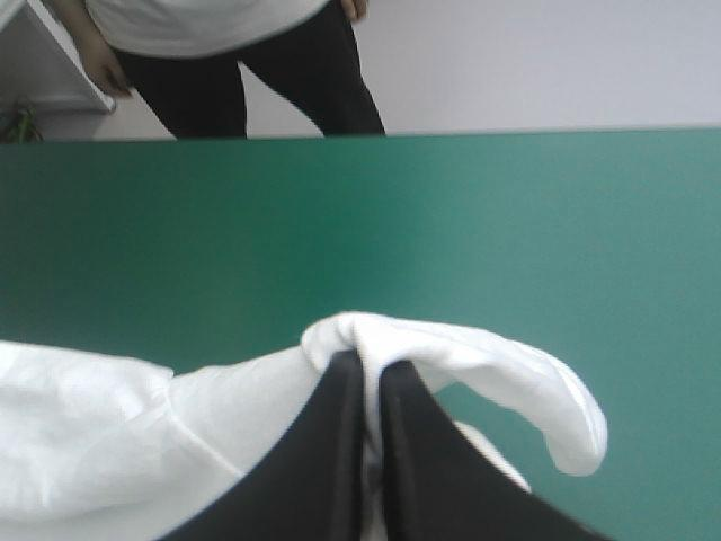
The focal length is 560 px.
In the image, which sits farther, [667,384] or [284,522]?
[667,384]

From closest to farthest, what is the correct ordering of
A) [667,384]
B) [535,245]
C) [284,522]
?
[284,522] → [667,384] → [535,245]

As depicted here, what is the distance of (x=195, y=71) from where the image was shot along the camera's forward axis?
101.4cm

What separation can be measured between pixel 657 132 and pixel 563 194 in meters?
0.131

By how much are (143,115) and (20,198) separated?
5.015 feet

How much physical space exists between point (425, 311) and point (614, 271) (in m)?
0.185

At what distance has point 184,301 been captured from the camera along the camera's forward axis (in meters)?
0.626

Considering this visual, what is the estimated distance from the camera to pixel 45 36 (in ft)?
6.315

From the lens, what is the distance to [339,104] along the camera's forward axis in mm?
1147

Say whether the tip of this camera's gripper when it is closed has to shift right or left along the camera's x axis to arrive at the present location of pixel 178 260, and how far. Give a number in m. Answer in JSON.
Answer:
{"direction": "left", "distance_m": 0.217}

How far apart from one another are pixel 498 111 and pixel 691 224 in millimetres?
1317

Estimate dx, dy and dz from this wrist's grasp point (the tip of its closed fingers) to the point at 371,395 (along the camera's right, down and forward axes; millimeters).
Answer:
(1, -4, -19)

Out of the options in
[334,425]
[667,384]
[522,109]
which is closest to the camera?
[334,425]

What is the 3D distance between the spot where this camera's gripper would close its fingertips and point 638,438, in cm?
41.1

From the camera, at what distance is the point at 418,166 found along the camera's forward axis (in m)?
0.672

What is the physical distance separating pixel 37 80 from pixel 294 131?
41.97 inches

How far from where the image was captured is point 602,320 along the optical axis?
51.2 cm

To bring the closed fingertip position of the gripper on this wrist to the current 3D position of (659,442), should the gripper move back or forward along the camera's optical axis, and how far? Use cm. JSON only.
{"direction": "forward", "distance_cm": 32.0}

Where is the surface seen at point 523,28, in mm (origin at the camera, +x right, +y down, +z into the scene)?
(586, -772, 2007)

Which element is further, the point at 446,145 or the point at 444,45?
the point at 444,45

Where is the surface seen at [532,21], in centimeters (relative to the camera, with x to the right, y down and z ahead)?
(62.1, -80.0, 201.7)

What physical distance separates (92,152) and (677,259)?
0.766 m

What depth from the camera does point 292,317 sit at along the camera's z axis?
584mm

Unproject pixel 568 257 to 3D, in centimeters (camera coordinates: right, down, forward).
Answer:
(20.9, 1.3, 55.8)

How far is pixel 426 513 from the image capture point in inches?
2.50

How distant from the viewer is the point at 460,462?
3.02 inches

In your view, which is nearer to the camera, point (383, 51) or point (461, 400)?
point (461, 400)
